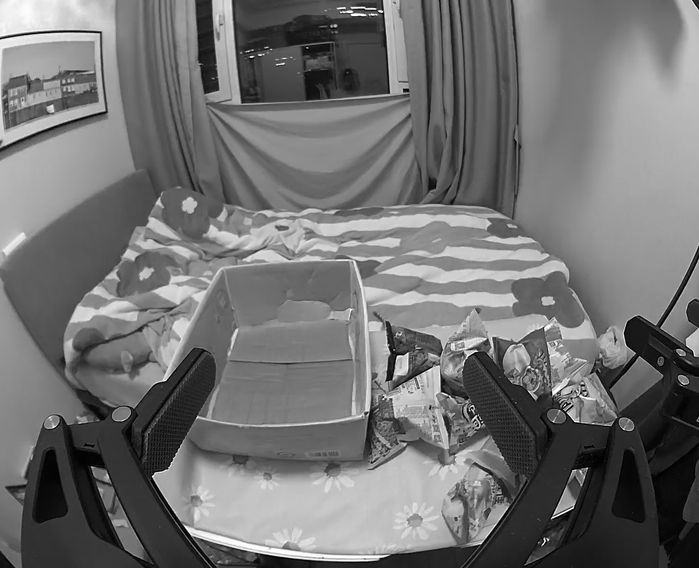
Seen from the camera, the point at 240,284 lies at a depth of 0.510 metres.
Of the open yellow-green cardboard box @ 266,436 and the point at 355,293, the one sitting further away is the point at 355,293.
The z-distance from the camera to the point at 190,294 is 0.847 metres.
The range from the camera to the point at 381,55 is 1.222 metres.
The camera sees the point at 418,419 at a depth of 0.311 metres.
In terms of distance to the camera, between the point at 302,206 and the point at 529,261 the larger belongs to the point at 302,206.
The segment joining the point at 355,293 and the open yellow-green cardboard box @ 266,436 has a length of 0.268 metres.
